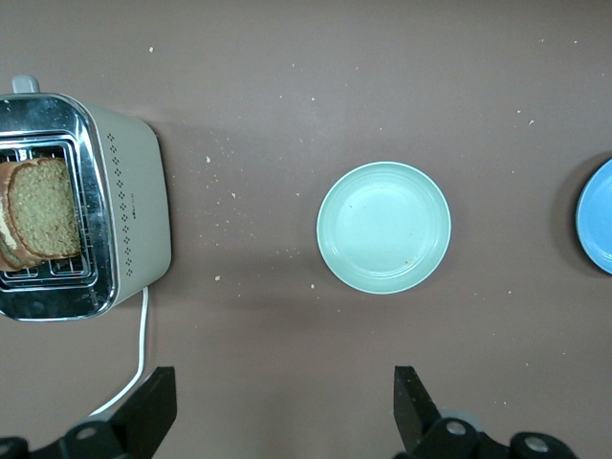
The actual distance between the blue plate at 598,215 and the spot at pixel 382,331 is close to 36.6 cm.
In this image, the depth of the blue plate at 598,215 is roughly 54.9 cm.
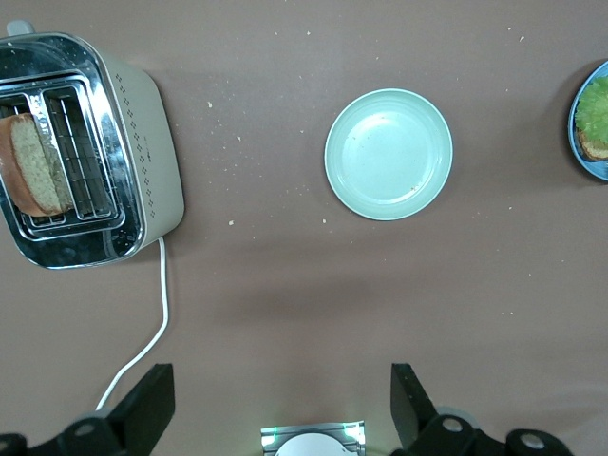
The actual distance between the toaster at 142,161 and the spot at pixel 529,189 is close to 58.7 cm.
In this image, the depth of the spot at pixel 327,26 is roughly 53.8 cm.
